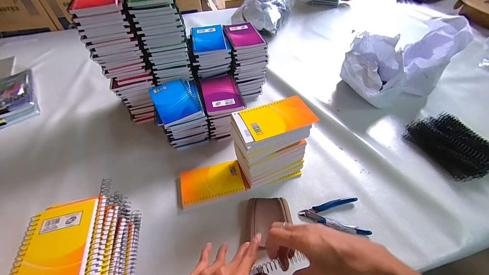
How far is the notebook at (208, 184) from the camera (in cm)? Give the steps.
Opposite edges: (180, 191), (241, 173)
Real size parallel to the image plane ≈ 13.8 cm
Apparent size = sqrt((241 - 180)^2 + (191 - 173)^2) = 64 px
Focal length ≈ 210 px
Distance = focal length * real size / apparent size = 210 * 13.8 / 64 = 45.3 cm
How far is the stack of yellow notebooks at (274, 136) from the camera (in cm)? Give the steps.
Opposite edges: (233, 141), (318, 119)
Real size parallel to the image plane ≈ 18.4 cm
Apparent size = sqrt((318 - 233)^2 + (141 - 119)^2) = 88 px
Distance = focal length * real size / apparent size = 210 * 18.4 / 88 = 43.9 cm
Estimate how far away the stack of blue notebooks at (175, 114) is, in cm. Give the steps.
Opposite edges: (170, 81), (188, 146)
Real size parallel to the image plane ≈ 16.4 cm
Apparent size = sqrt((188 - 170)^2 + (146 - 81)^2) = 67 px
Distance = focal length * real size / apparent size = 210 * 16.4 / 67 = 51.4 cm
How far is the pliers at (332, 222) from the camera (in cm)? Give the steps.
Opposite edges: (297, 213), (372, 232)
Real size parallel to the image plane ≈ 14.8 cm
Apparent size = sqrt((372 - 297)^2 + (232 - 213)^2) = 77 px
Distance = focal length * real size / apparent size = 210 * 14.8 / 77 = 40.4 cm
